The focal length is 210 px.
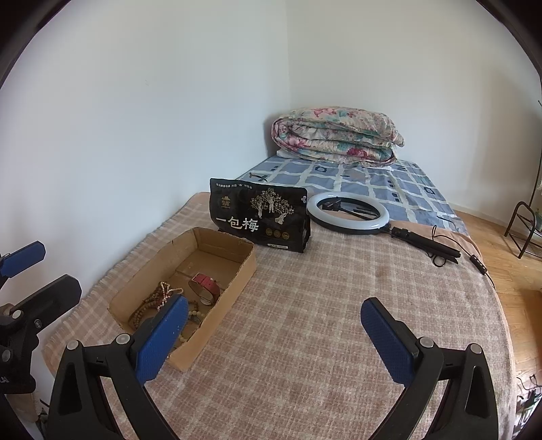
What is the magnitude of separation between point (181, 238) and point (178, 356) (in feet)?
0.856

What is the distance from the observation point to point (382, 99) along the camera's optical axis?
1.122 meters

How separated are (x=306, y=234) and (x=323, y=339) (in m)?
0.242

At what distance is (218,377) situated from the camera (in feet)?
0.779

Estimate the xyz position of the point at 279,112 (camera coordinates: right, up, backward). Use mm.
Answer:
(52, 836, -1253)

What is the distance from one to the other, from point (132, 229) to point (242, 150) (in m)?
0.653

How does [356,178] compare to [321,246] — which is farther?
[356,178]

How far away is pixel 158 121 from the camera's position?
46.6 centimetres

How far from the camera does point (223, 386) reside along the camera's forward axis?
22.6cm

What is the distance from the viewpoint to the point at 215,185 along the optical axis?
465mm

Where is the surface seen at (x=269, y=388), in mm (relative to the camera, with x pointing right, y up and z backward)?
(-4, -206, -225)

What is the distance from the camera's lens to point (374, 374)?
0.222m

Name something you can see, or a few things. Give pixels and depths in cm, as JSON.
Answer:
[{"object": "quilt", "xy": [339, 137], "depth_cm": 101.3}, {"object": "sheet", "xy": [356, 183], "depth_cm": 84.6}]

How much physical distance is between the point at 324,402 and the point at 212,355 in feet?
0.574

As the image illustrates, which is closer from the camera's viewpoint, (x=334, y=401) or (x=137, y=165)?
(x=334, y=401)

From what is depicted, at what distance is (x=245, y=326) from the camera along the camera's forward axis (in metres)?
0.311

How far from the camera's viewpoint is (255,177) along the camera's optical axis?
36.32 inches

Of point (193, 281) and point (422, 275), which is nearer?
point (193, 281)
